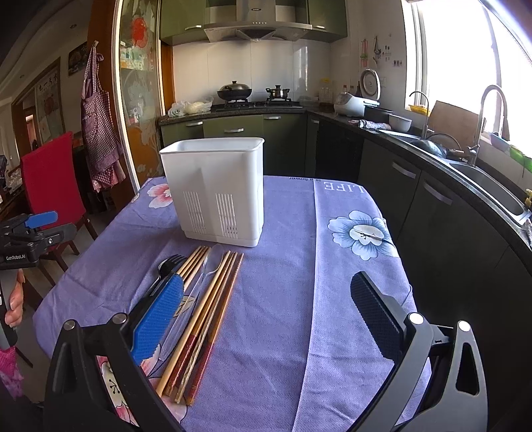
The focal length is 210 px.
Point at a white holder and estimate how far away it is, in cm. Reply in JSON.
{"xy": [216, 189], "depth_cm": 26.5}
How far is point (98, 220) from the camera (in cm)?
164.1
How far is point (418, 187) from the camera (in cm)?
55.3
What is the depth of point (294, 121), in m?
1.586
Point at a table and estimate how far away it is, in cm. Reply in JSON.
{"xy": [286, 299], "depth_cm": 24.2}
